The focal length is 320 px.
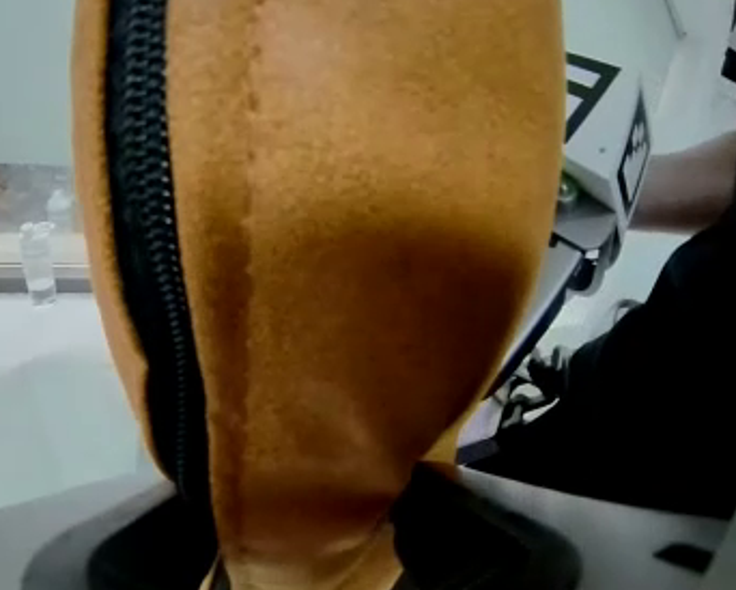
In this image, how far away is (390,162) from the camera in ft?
0.215

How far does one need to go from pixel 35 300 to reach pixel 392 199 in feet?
3.393

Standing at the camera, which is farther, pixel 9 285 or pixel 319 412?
pixel 9 285

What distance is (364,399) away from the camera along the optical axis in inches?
3.28

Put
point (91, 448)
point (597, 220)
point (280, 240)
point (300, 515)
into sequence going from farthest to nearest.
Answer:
point (91, 448), point (597, 220), point (300, 515), point (280, 240)

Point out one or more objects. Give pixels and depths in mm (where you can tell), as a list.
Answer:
- black zipper (147, 190)
- cushion (330, 190): 63 mm

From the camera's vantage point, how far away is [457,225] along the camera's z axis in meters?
0.074

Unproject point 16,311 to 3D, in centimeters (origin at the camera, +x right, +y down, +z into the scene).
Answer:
(-92.6, 3.6, 56.1)

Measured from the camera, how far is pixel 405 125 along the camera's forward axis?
0.064 metres

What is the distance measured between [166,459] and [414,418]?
71 millimetres

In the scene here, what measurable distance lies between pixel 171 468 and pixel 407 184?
0.095 m

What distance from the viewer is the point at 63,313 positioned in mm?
639

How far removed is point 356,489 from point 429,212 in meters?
0.083

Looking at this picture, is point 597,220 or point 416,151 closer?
point 416,151

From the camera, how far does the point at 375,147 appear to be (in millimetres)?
64

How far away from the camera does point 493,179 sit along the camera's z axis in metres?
0.073

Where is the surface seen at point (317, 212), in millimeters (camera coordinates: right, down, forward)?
(-10, -17, 63)

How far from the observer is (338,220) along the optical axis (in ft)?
0.215
